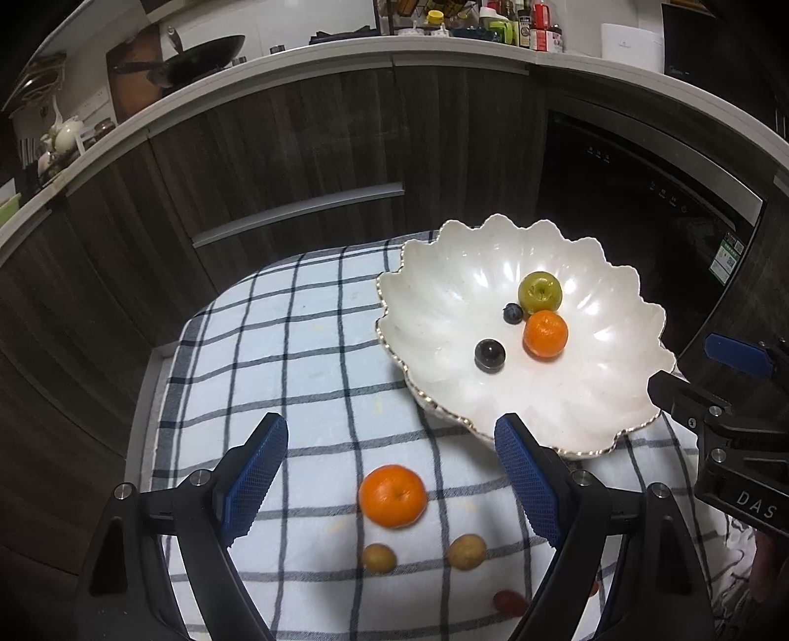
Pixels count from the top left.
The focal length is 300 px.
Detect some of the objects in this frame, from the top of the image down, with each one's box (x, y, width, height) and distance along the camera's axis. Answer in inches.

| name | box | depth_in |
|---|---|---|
| white scalloped bowl | [376, 214, 300, 244] | 12.1 |
| green plum | [518, 271, 45, 44] | 10.7 |
| blueberry | [503, 303, 21, 22] | 11.5 |
| blueberry | [474, 339, 31, 34] | 10.0 |
| small yellow-brown fruit | [447, 534, 40, 36] | 6.2 |
| small yellow-brown fruit | [362, 543, 35, 30] | 6.3 |

